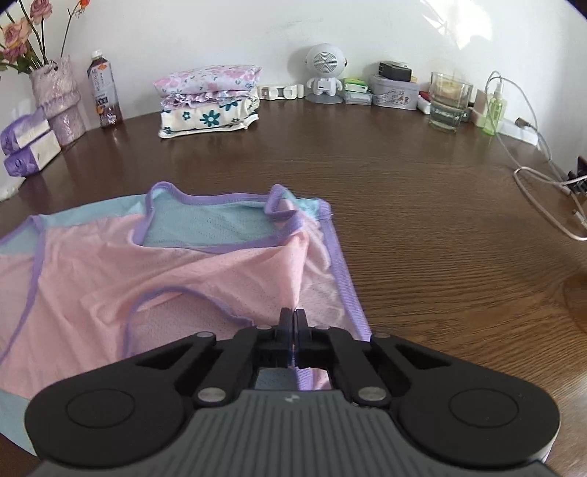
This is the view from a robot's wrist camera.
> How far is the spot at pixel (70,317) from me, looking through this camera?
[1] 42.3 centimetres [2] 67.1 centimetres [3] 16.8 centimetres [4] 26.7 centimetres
3
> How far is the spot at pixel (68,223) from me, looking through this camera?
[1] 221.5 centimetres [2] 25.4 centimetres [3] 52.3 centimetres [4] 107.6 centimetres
2
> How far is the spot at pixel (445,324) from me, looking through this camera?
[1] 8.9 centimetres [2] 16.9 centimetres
2
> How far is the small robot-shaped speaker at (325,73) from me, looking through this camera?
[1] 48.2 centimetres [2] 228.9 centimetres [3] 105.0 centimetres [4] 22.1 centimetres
1
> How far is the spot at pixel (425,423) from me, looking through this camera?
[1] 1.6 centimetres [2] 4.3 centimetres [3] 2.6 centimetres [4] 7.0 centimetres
2
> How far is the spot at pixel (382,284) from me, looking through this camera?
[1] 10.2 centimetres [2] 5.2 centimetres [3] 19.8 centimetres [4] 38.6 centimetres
3
